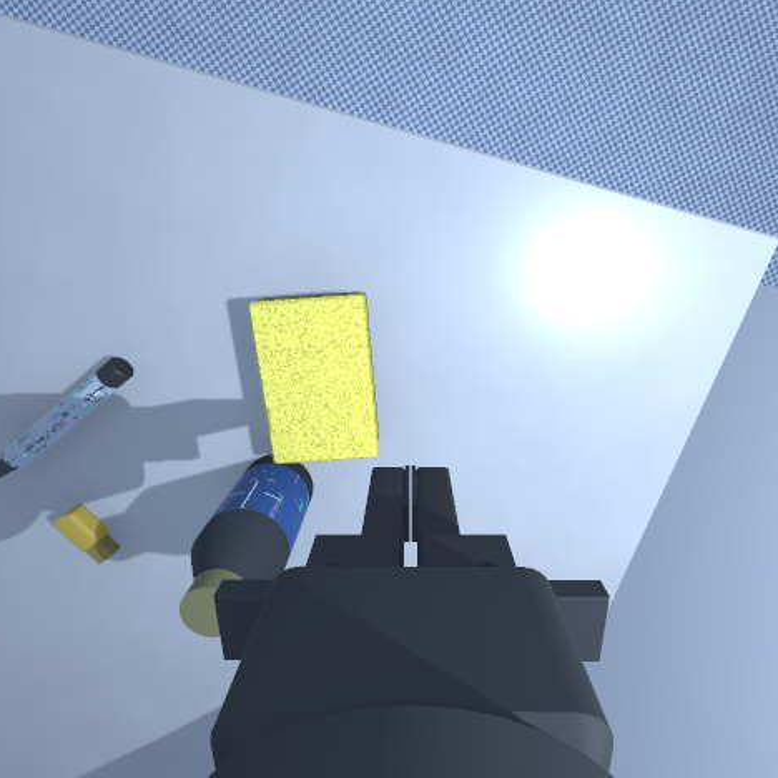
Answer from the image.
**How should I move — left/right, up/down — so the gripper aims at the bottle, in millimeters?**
89 to the left, 65 down

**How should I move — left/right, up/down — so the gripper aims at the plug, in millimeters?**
240 to the left, 117 down

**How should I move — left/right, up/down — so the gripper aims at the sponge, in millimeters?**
60 to the left, 7 up

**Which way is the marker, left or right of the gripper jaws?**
left

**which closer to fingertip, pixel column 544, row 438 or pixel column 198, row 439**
pixel column 544, row 438

